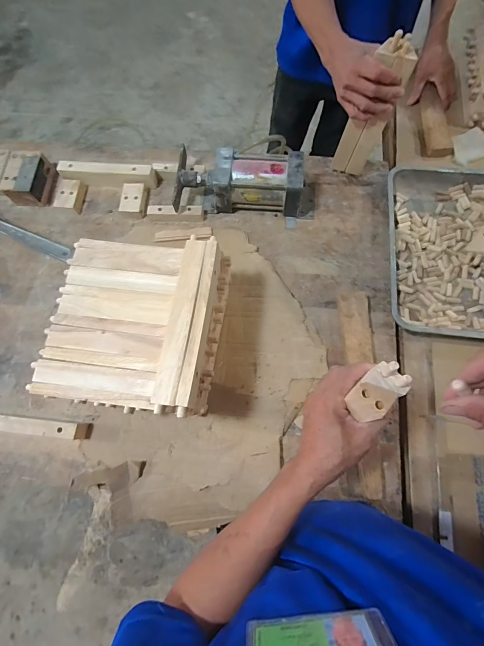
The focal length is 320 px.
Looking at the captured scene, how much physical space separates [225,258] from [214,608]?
0.448 metres

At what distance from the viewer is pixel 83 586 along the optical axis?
122.2 centimetres

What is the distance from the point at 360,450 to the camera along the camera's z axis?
36.8 cm

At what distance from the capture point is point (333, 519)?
419 mm

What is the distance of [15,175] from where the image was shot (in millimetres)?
718

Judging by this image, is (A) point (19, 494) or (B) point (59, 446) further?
(A) point (19, 494)

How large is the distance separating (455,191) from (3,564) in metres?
1.953

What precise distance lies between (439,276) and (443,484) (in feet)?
1.336

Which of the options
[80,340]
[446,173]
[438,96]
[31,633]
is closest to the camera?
[80,340]

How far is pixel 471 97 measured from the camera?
0.766 metres

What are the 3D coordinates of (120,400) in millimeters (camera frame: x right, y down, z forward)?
(-177, 113, 465)

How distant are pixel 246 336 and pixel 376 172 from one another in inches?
19.84

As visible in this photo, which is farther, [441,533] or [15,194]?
[15,194]

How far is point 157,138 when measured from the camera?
1942 millimetres

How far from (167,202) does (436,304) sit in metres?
0.631

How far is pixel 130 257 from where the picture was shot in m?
0.535

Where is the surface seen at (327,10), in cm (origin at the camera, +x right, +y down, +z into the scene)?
(15.3, -55.4, 56.3)

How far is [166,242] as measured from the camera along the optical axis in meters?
0.701

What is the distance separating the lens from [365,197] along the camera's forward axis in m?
0.732

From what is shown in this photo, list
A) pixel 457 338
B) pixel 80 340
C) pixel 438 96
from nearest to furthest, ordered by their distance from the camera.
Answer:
pixel 80 340 → pixel 457 338 → pixel 438 96

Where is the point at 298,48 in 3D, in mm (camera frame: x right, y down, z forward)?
(151, -729, 843)

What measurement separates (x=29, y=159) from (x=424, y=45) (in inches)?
38.71
